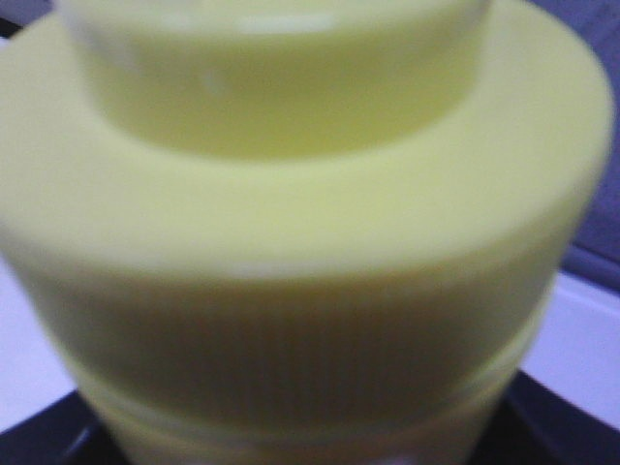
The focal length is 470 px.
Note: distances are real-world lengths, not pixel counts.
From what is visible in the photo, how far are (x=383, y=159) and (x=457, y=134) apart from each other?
0.126ft

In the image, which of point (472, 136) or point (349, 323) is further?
point (472, 136)

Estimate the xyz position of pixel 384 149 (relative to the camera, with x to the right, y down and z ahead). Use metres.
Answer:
(0.027, -0.028, 0.179)

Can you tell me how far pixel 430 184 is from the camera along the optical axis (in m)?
0.17

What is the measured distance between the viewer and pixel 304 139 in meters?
0.17

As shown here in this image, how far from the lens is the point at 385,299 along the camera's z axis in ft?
0.47

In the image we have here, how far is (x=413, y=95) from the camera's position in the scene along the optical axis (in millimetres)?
195

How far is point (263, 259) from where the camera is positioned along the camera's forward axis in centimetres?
14.2

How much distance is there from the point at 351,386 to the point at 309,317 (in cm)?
2.2

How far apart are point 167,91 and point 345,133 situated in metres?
0.07

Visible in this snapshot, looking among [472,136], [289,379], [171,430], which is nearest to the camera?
[171,430]

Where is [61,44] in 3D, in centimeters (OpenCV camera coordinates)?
(-10.0, -7.0, 18.9)

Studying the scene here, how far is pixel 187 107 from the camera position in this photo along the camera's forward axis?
6.79 inches

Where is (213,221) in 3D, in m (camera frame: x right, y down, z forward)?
(-0.031, 0.000, 0.146)

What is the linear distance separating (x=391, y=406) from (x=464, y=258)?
64 mm

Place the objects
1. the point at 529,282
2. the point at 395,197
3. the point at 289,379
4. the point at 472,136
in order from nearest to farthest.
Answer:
1. the point at 289,379
2. the point at 395,197
3. the point at 472,136
4. the point at 529,282

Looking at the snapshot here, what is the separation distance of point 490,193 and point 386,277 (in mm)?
64

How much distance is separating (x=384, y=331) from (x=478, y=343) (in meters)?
0.06

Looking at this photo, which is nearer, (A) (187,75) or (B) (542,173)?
(A) (187,75)

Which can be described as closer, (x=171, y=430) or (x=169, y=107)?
(x=171, y=430)

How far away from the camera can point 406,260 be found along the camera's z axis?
15.1 cm

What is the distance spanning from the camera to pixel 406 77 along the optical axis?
7.76 inches

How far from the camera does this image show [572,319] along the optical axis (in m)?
0.42
